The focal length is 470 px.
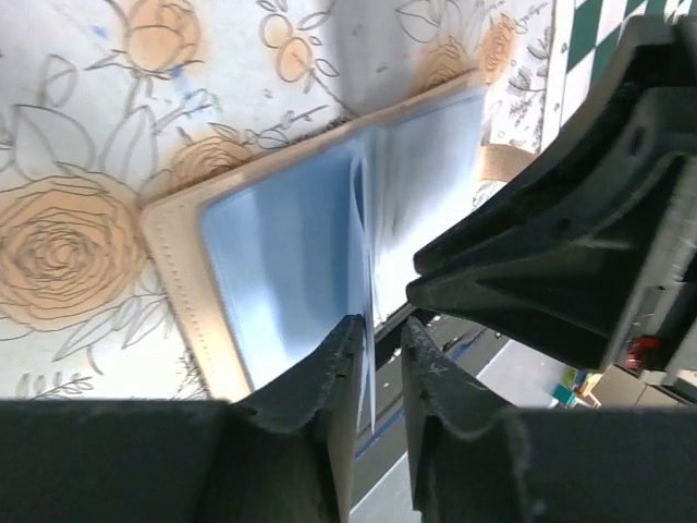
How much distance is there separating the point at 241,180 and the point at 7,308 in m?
0.066

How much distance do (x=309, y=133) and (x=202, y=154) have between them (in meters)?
0.038

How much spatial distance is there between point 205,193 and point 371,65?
7.3 centimetres

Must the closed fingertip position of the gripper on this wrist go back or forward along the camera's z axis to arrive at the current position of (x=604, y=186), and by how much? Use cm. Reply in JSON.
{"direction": "back", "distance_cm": 3.3}

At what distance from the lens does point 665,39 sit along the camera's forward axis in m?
0.121

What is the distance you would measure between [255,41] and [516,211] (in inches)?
4.11

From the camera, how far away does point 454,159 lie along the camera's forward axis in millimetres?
213

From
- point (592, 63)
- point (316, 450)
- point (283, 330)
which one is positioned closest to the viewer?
point (316, 450)

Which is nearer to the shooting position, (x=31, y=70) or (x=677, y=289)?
(x=31, y=70)

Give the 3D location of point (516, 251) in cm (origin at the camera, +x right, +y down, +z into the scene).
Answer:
(5.5, -0.3, 14.8)

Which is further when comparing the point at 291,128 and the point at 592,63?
the point at 592,63

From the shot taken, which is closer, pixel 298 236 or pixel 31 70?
pixel 31 70

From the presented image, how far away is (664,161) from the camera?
0.098 meters

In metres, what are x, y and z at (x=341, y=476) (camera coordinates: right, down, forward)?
(-0.001, 0.044, 0.096)

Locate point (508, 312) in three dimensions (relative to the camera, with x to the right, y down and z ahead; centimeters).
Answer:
(6.1, 1.9, 17.3)

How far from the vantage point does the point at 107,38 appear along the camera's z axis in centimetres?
10.6

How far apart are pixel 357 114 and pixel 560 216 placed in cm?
7.8

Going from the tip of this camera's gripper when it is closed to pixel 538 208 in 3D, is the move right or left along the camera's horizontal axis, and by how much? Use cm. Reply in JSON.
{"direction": "right", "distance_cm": 5.9}

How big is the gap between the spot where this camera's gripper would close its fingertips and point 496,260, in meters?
0.045

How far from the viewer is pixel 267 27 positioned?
13.0 centimetres

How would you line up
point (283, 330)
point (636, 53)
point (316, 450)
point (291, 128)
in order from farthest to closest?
point (283, 330)
point (291, 128)
point (636, 53)
point (316, 450)

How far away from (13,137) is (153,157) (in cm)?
2.9

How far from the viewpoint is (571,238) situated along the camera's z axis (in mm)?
129

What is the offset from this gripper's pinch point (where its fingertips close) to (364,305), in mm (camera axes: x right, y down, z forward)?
(-3, -2, 51)

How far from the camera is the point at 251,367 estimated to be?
0.184 meters

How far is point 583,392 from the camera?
78.1cm

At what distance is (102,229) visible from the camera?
0.403 ft
